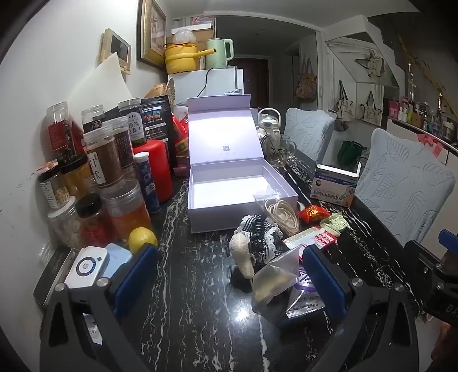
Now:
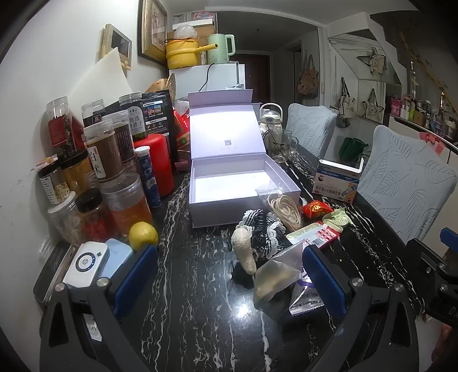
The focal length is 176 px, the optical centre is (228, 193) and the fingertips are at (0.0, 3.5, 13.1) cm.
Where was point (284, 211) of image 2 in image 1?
[281, 216]
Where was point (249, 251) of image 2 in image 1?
[247, 256]
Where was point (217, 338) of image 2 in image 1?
[216, 341]
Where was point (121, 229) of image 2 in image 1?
[121, 234]
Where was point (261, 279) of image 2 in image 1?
[259, 283]
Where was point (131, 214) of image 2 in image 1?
[131, 219]
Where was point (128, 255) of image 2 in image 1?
[128, 259]
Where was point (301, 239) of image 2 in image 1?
[298, 244]
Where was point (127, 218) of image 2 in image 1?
[127, 223]
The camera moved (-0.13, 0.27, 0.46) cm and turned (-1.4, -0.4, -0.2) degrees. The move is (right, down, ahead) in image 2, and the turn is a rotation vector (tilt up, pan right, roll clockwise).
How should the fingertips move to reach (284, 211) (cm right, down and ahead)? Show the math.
In image 1: (281, 216)
Lens distortion: small
Corrected for the turn = (281, 216) rotated by (1.4, 0.4, 0.2) degrees = (282, 212)
Disparity in x = 282 - 284 = -2 px, too small to triangulate
Depth: about 30.4 cm
Right of the camera: about 10.1 cm
Down from the camera: about 3.3 cm
From the fingertips = (right, down, depth) - fingertips = (10.1, 3.3, 30.4) - (0.0, 3.5, 13.1) = (10.1, -0.2, 17.3) cm
Between the fingers? no
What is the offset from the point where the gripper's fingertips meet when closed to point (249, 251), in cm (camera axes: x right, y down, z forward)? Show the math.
In image 1: (247, 256)
Lens distortion: small
Corrected for the turn = (247, 256) rotated by (1.4, 0.4, 0.2) degrees = (248, 251)
Disparity in x = 248 - 249 = -1 px, too small to triangulate
Depth: about 22.0 cm
Right of the camera: about 2.8 cm
Down from the camera: about 7.6 cm
From the fingertips = (right, down, depth) - fingertips = (2.8, 7.6, 22.0) - (0.0, 3.5, 13.1) = (2.8, 4.1, 8.9) cm
Between the fingers? no
